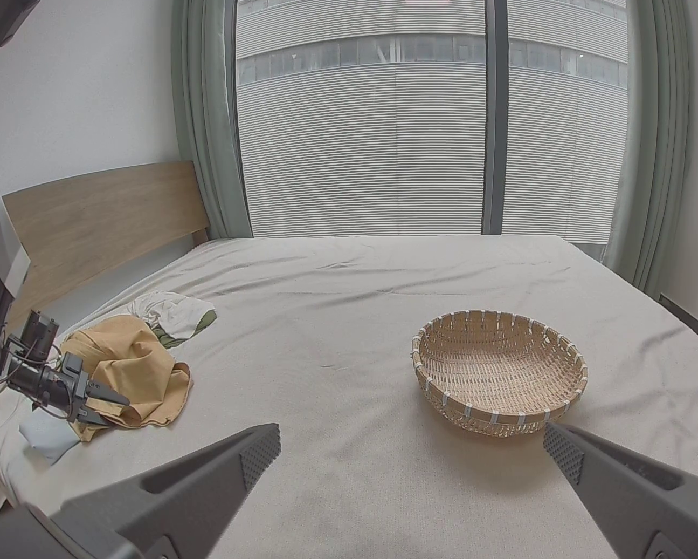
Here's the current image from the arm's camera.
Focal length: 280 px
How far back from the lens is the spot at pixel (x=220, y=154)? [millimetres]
1405 millimeters
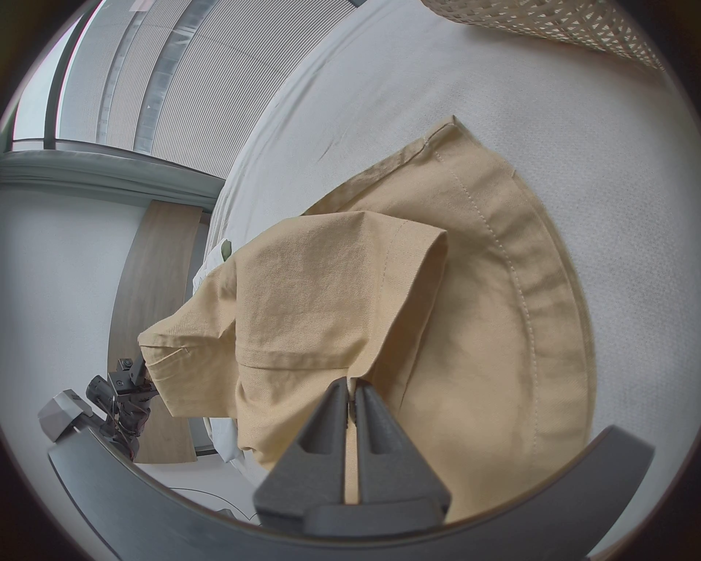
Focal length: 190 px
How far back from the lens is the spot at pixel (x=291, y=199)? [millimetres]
218 millimeters
